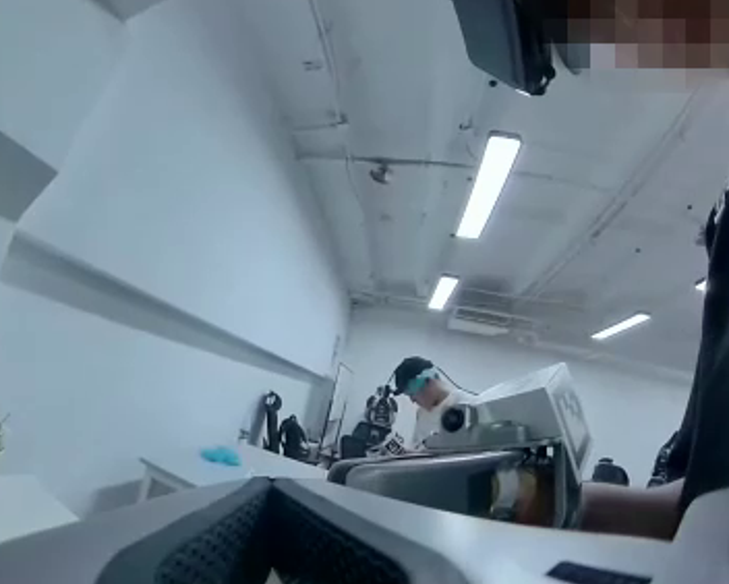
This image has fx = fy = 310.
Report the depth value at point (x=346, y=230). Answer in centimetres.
380.0
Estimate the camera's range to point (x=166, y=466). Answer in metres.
1.064
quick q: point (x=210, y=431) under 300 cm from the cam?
yes
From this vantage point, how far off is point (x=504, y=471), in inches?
6.2
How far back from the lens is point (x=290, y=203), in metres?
2.602
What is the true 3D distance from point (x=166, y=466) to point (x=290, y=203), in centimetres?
219.7
